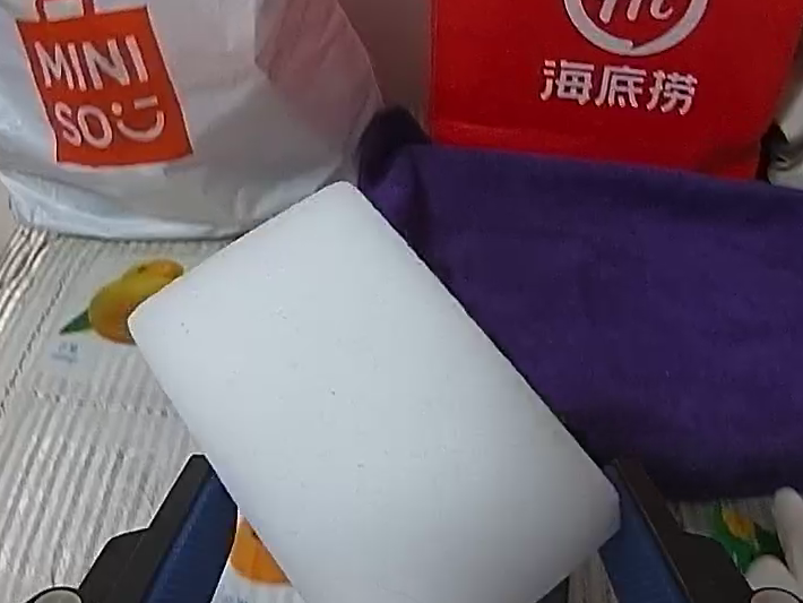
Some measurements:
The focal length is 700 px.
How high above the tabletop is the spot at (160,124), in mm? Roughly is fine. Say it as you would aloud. one hundred three millimetres
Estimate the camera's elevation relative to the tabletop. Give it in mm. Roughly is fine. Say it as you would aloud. two hundred eighty-five millimetres
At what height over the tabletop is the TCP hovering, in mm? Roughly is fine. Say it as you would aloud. one hundred sixty-seven millimetres
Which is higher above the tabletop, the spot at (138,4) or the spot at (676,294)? the spot at (138,4)
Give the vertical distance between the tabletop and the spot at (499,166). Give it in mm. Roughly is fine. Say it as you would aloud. thirty-two millimetres
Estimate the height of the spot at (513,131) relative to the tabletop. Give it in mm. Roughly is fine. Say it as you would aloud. forty-nine millimetres
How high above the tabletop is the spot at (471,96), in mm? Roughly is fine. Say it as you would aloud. seventy-one millimetres
